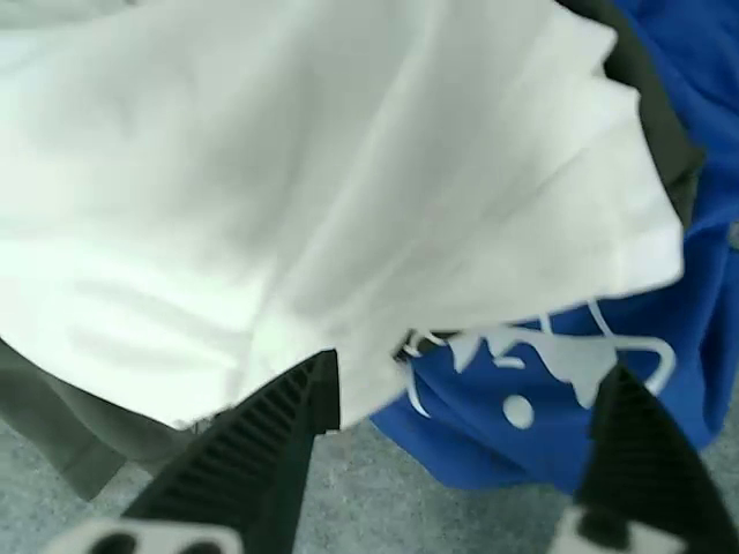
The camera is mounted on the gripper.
distance camera pixel <98, 440>
Report lengths in centimetres. Round it.
Answer:
22
Compute the depth of pixel <438, 440> in camera coordinates. Report lengths in centimetres. Round it.
Answer:
20
Checking: how far is pixel <262, 414> from my camera right now? Report lengths in centimetres. Round it.
Answer:
10
